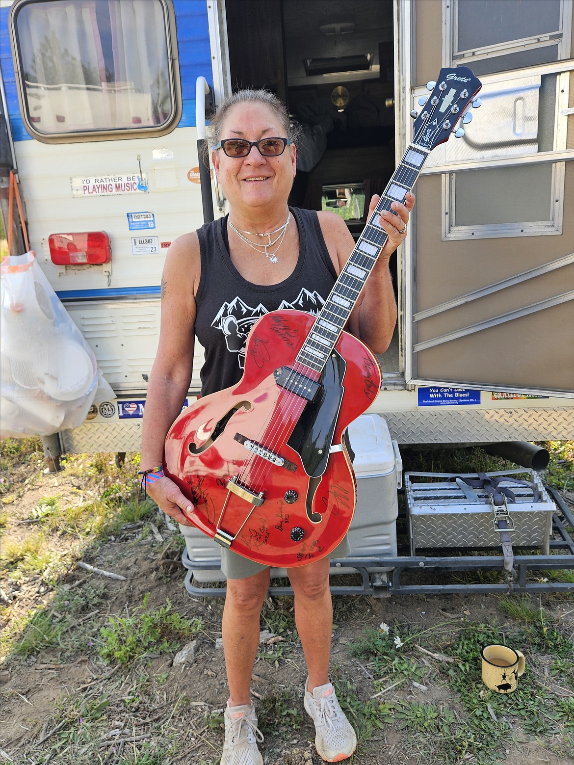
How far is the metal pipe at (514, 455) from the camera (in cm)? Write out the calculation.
Opposite edges: (486, 445), (545, 468)
Real size ≈ 35.5 cm
Apparent size = √((545 - 486)² + (468 - 445)²) = 63 px
Focal length ≈ 560 px
Depth = focal length · real size / apparent size = 560 · 35.5 / 63 = 315.6 cm
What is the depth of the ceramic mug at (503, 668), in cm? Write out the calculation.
Opposite edges: (503, 645), (503, 693)
Real size ≈ 18.6 cm
Apparent size = 693 - 645 = 48 px
Depth = focal length · real size / apparent size = 560 · 18.6 / 48 = 217.0 cm
